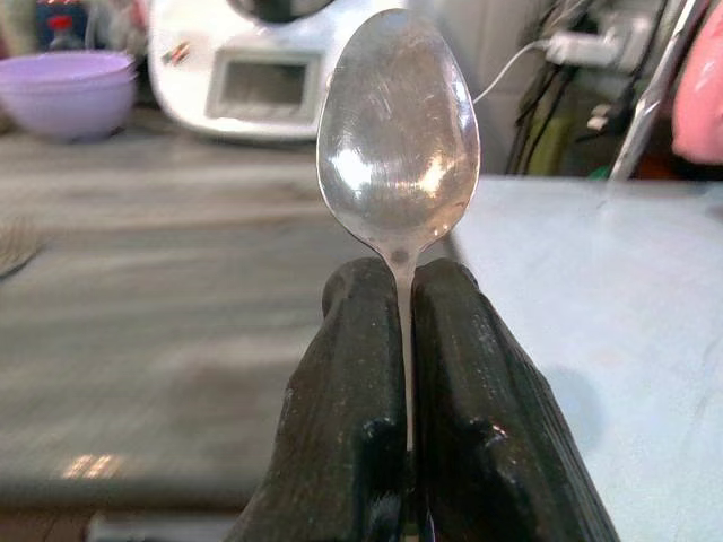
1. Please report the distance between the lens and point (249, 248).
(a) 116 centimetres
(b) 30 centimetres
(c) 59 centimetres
(b) 30 centimetres
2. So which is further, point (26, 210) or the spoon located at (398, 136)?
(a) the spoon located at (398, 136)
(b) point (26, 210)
(b) point (26, 210)
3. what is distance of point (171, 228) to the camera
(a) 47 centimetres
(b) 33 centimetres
(b) 33 centimetres
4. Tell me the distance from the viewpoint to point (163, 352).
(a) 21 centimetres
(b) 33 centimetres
(a) 21 centimetres
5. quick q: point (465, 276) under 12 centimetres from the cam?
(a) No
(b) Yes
(b) Yes
